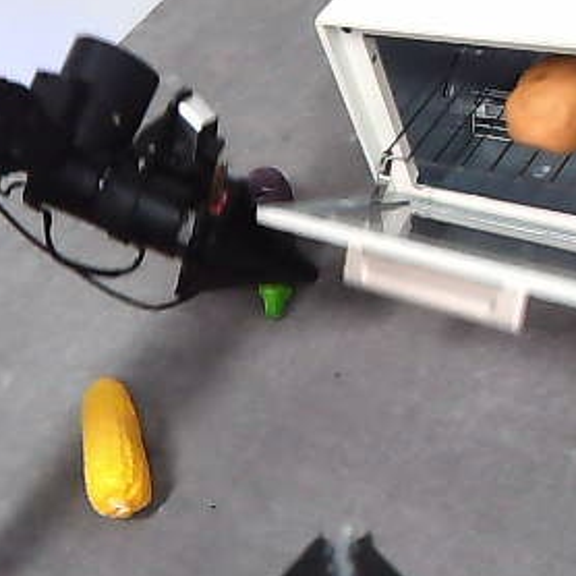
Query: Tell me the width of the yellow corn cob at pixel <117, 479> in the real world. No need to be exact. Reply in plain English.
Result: In reality, the yellow corn cob at pixel <117, 479> is 4 centimetres wide.
